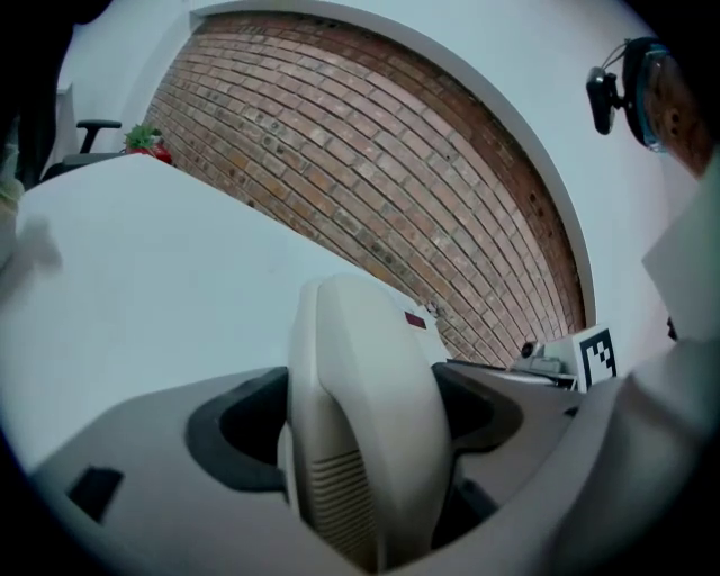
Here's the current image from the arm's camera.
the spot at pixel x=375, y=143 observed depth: 17.7 in
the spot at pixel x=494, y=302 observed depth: 24.3 in
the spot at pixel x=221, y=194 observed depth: 8.8 in
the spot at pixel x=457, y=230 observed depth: 20.9 in
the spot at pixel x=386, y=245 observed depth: 22.7 in
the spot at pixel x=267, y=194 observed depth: 21.1 in
